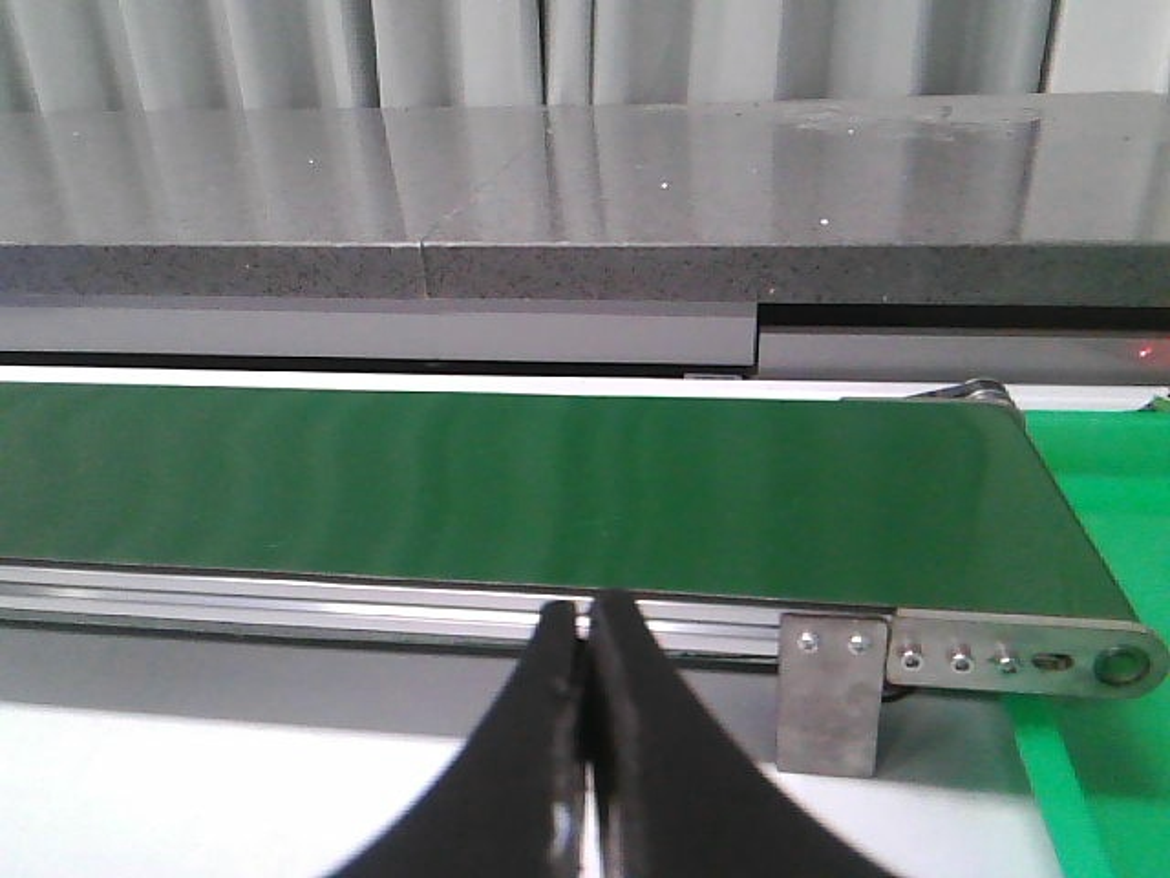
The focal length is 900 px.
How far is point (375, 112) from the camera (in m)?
1.134
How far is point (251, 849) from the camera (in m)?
0.301
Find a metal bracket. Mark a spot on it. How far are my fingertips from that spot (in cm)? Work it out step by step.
Where the fingertips would meet: at (602, 665), depth ≈ 11.7 cm
Metal bracket: at (830, 653), depth ≈ 29.4 cm
Forward = object depth − fingertip depth = 29.4 − 11.7 = 17.7 cm
Right of the fingertips ≈ 7.9 cm
Down from the fingertips ≈ 4.5 cm
Straight-line distance = √(forward² + right² + down²) = √(17.7² + 7.9² + 4.5²) = 19.9 cm
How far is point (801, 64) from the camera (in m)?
1.134
